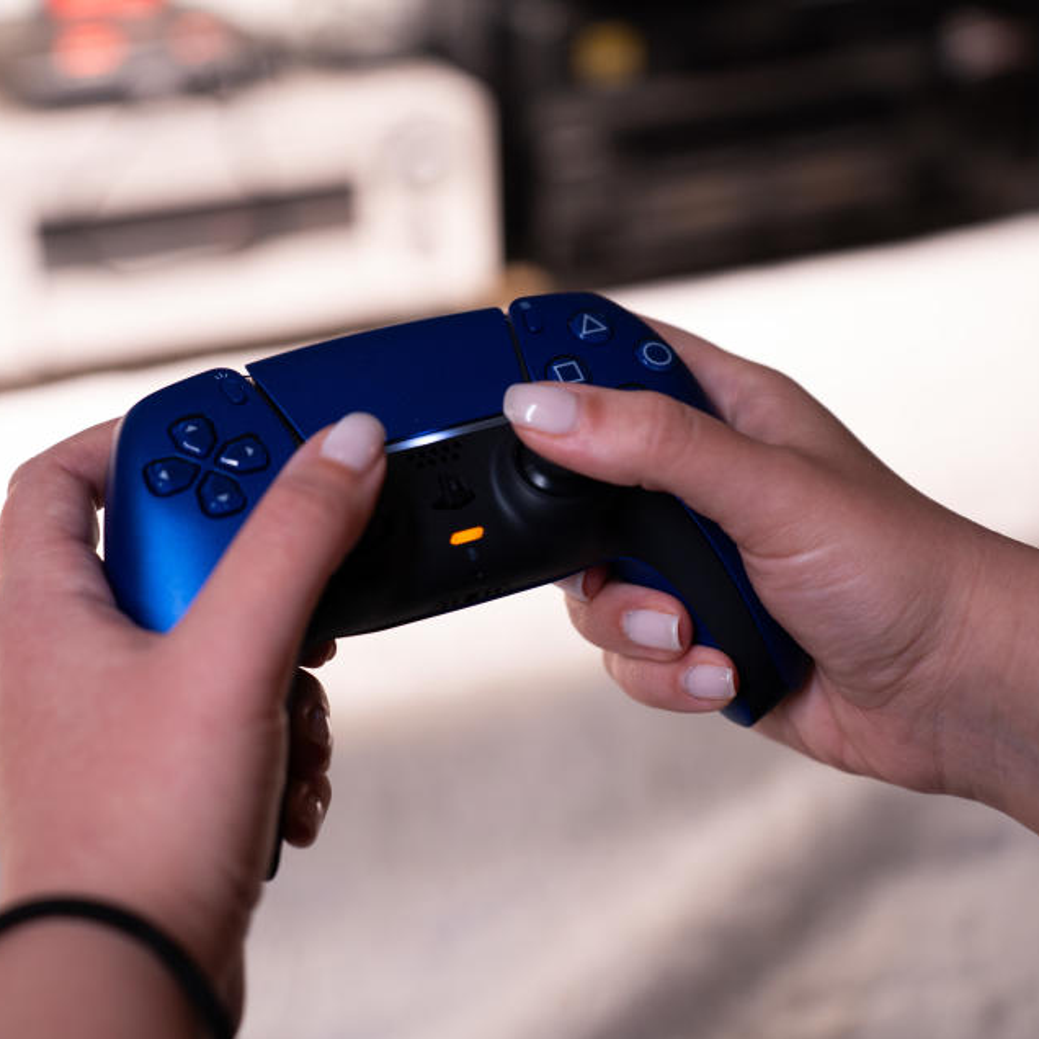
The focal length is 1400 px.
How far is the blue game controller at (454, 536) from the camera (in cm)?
56.7
